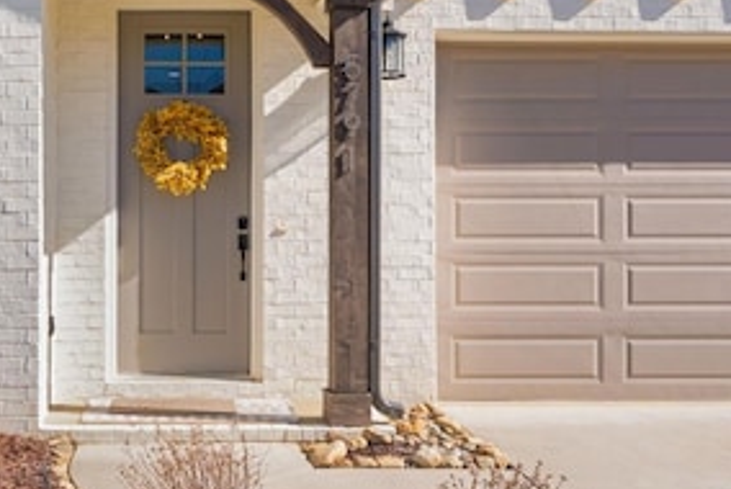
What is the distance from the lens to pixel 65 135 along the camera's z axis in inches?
272

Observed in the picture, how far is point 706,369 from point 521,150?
7.00 feet

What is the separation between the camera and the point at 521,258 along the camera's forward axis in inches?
300

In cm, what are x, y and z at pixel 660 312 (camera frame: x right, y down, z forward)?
(214, 50, 784)

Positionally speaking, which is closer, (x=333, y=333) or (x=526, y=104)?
(x=333, y=333)

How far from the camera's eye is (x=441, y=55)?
751 cm

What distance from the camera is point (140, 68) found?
7.25m

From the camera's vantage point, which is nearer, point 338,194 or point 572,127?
point 338,194

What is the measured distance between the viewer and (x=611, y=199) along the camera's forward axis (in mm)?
7759

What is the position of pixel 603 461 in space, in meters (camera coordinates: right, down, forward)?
(1.33, 1.25, 5.99)

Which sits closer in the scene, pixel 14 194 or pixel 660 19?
pixel 14 194

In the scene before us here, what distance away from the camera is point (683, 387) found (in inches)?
309

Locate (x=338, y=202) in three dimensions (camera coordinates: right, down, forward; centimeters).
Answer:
(-18, -27, 619)

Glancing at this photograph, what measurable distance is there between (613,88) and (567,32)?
0.59m

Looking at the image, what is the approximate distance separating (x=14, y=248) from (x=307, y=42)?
7.34 feet

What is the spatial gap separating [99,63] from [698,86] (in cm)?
449

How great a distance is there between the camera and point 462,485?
5.22 m

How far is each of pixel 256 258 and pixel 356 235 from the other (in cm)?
133

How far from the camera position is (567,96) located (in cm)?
770

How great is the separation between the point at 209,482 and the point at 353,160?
9.58 feet

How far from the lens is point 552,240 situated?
7.66 meters
